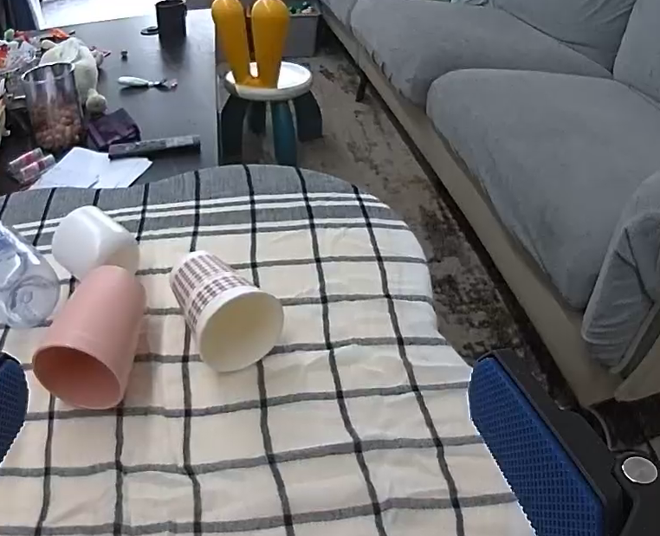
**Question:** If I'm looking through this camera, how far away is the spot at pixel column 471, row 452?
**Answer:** 372 mm, roughly.

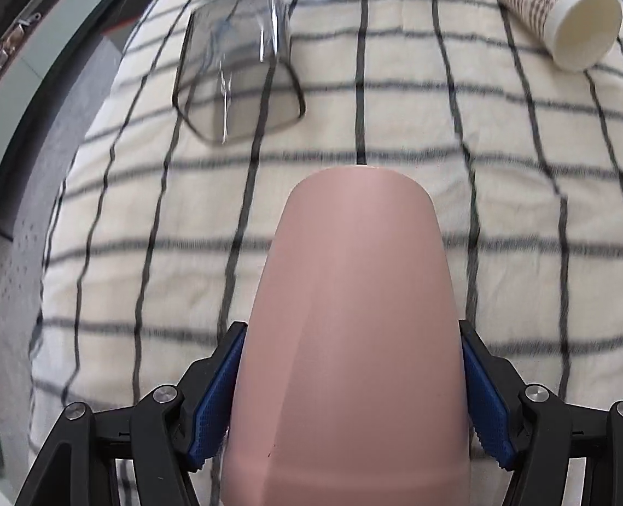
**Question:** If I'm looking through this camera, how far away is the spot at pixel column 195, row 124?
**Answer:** 204 mm, roughly.

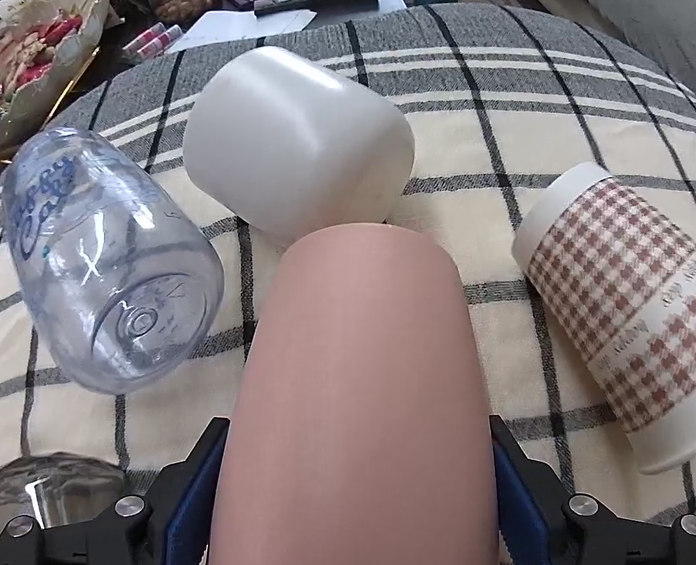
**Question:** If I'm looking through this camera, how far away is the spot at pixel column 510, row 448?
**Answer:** 88 mm, roughly.

